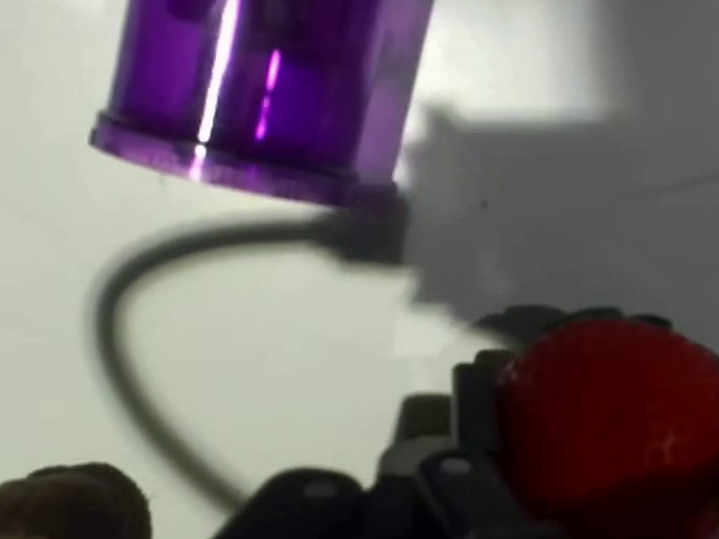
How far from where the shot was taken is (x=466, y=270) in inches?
7.30

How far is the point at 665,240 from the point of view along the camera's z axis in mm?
179

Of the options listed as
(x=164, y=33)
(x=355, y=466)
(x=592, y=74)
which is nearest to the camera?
(x=164, y=33)

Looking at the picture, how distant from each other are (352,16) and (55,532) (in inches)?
4.64

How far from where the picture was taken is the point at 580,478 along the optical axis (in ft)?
0.461

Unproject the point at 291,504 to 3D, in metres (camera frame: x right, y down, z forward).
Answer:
(-0.009, 0.030, 0.115)

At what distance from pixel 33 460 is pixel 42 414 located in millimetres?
11

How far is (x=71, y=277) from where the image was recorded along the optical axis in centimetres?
19.7

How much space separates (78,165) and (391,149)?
0.065 metres

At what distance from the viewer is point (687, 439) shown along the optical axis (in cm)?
14.0

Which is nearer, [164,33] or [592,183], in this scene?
[164,33]

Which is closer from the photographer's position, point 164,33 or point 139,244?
point 164,33

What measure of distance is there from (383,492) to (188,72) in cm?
7.1

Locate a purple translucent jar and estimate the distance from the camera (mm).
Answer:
(267, 37), 143 mm

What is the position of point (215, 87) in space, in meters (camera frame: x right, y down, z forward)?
(-0.022, -0.028, 0.143)

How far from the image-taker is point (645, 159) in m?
0.177

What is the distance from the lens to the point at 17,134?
0.635 ft

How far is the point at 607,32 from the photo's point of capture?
174mm

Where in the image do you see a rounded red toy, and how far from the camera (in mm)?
(610,426), 142 mm
